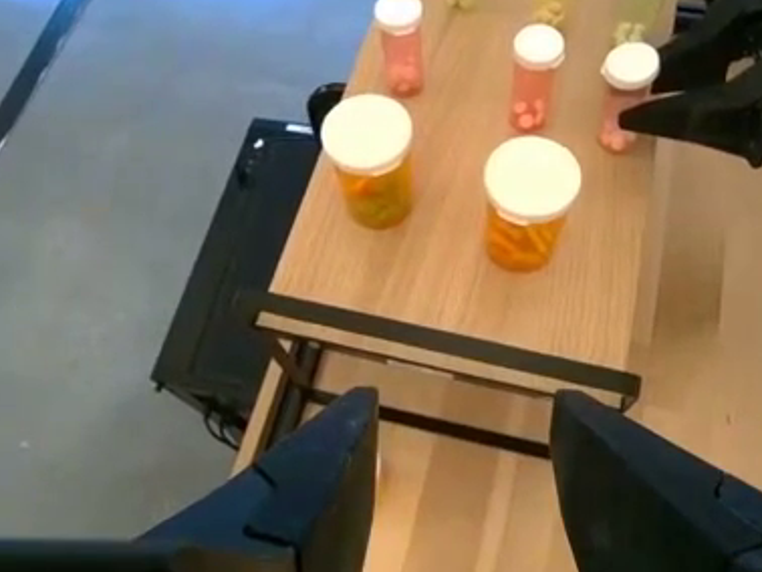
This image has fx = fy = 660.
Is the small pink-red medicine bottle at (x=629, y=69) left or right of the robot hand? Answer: right
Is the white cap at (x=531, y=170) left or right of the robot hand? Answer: right
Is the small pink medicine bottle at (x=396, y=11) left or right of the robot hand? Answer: left
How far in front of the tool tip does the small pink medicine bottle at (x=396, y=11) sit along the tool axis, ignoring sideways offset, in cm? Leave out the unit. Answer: 32
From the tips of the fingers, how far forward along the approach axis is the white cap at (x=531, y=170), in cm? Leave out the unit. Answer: 23
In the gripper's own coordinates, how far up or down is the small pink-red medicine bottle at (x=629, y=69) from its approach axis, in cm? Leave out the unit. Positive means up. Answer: 6
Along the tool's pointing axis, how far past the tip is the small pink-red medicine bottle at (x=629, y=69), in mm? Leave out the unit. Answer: 278
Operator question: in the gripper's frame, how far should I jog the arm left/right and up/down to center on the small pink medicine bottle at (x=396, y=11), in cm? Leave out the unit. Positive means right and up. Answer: (-2, 9)
